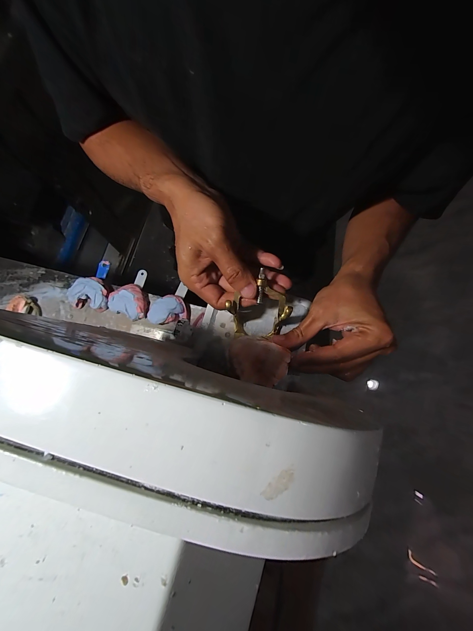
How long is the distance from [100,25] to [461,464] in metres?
1.98

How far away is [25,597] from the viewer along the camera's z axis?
0.11m

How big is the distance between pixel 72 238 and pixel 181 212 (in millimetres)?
1202

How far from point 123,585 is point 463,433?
6.171 feet

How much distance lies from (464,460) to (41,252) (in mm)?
2307

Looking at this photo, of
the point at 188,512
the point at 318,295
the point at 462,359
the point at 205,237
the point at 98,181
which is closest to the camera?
the point at 188,512

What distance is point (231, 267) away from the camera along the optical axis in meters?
0.23

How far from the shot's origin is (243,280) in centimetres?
23.4

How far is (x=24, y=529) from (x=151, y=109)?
31.8 centimetres

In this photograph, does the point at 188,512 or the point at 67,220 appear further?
the point at 67,220

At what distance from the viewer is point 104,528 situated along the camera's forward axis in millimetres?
113

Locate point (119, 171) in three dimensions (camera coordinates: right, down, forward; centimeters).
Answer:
(-14.4, -17.8, 30.2)

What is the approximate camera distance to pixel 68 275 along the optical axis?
1.662 feet

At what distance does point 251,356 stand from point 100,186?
121.0 cm

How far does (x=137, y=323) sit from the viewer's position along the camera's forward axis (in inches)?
18.89

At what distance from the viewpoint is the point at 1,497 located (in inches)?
4.60

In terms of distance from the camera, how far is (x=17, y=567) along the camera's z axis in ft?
0.37

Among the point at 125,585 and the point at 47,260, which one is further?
the point at 47,260

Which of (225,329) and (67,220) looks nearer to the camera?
(225,329)

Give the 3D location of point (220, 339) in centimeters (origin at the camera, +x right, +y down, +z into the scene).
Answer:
(-1.9, 2.9, 29.7)

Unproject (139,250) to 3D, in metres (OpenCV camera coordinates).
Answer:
(-0.579, -0.388, 1.456)

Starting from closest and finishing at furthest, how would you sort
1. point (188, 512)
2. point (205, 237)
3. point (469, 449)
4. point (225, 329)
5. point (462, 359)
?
point (188, 512) → point (205, 237) → point (225, 329) → point (469, 449) → point (462, 359)

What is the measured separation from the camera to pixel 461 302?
1.63 meters
